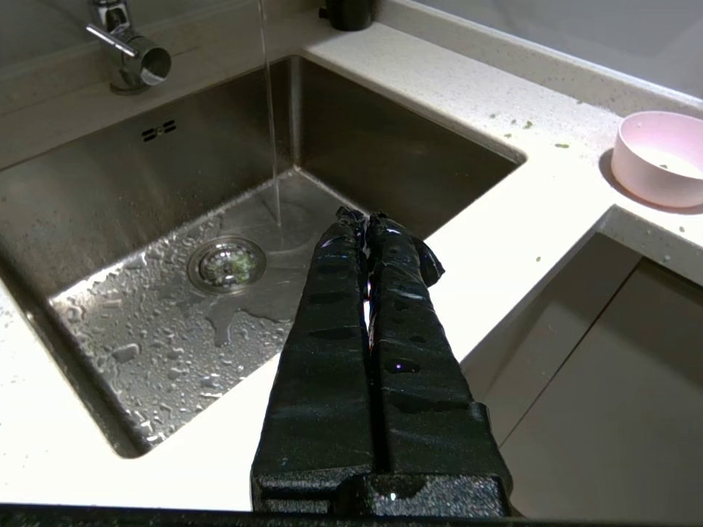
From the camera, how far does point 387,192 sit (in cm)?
74.9

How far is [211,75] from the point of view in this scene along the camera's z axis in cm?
66.9

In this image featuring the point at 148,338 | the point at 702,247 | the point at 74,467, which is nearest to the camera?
the point at 74,467

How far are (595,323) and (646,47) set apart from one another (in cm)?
33.5

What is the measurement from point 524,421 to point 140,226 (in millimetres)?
697

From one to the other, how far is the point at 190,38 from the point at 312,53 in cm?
18.3

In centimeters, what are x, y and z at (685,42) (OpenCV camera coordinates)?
(37.4, -24.8, 56.6)

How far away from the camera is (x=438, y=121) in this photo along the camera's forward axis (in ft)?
2.056

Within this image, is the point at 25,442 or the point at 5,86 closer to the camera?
the point at 25,442

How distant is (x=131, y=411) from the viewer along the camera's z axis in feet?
1.753

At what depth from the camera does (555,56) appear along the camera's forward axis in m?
0.654

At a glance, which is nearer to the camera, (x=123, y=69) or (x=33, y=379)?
(x=33, y=379)

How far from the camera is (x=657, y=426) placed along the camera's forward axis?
64.0 cm

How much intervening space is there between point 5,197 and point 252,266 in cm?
32.4

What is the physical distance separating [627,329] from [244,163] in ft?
1.932

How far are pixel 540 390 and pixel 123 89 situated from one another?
2.446 feet

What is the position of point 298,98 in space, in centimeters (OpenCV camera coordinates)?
(-8.7, -26.9, 77.9)

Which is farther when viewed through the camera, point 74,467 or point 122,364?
point 122,364

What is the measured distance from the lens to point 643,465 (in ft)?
2.266

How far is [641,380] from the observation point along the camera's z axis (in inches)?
24.45

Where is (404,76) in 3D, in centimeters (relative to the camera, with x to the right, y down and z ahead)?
(7.4, -26.2, 67.9)

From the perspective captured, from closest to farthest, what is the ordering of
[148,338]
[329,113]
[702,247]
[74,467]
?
[74,467] < [702,247] < [148,338] < [329,113]

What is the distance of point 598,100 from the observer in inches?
25.27
